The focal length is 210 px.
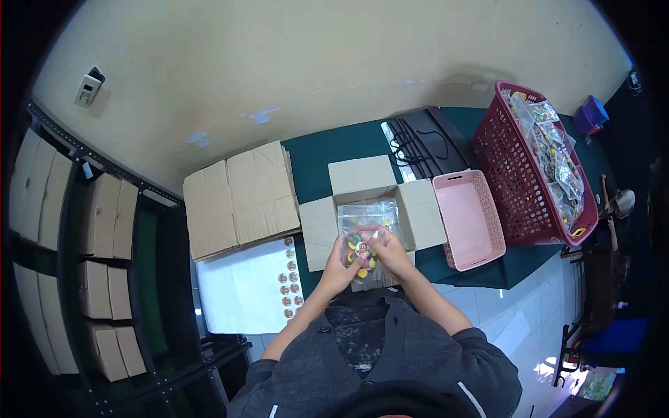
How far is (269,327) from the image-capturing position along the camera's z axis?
611 millimetres

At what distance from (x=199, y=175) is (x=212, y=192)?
10.4 centimetres

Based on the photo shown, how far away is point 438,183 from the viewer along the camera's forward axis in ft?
2.18

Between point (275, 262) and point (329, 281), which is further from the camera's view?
point (275, 262)

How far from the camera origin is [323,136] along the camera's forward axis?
2.651 ft

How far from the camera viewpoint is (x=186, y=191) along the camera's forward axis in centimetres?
63.8

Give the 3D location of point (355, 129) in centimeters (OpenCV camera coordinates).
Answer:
(6.8, -33.2, 80.7)

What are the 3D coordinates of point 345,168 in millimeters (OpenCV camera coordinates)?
(22, -131, 635)

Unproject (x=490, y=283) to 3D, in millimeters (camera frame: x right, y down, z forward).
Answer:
(534, 250, 581)

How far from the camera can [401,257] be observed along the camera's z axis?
16.00 inches

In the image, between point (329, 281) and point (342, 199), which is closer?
point (329, 281)

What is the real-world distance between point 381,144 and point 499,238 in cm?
57.3

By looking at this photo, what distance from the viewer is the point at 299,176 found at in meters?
0.76

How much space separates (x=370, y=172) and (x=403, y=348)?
1.618 feet

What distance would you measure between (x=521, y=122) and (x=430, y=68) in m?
0.39

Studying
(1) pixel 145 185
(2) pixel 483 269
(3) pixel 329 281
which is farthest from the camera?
(1) pixel 145 185

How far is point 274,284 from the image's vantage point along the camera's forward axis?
0.65m

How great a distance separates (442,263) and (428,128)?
50.6 cm

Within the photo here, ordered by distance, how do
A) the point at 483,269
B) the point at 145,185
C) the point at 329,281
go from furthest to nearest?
the point at 145,185
the point at 483,269
the point at 329,281

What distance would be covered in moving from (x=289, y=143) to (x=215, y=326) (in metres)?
0.76

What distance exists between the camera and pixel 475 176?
0.68 metres

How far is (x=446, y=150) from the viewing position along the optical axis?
709mm
